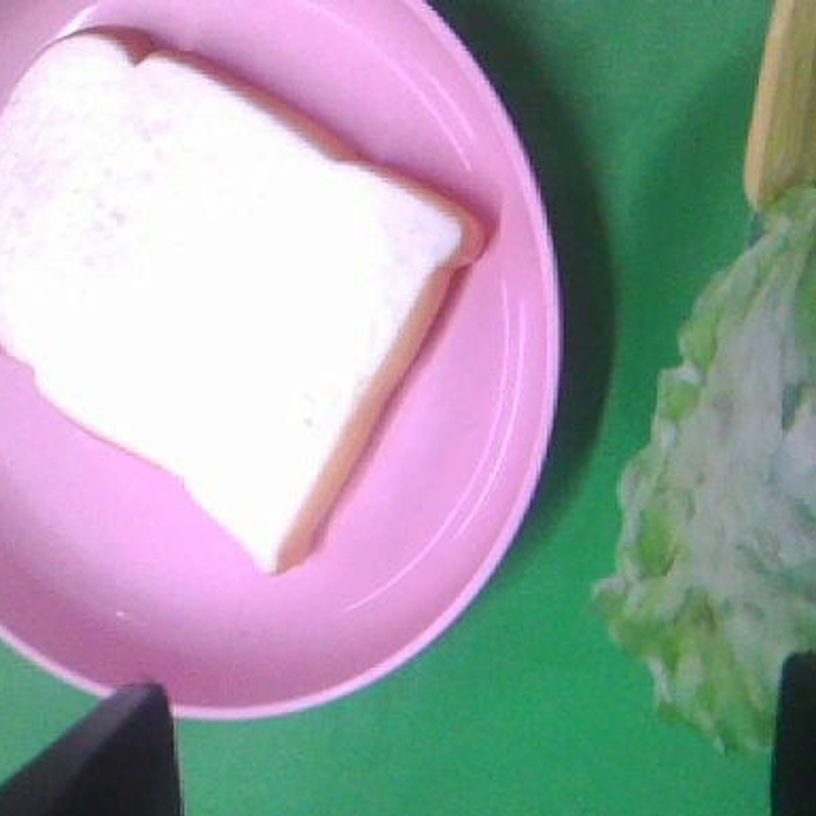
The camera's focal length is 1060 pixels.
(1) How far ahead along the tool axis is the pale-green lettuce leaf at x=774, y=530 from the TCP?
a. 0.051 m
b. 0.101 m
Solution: b. 0.101 m
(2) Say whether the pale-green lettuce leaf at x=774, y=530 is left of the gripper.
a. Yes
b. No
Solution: b. No
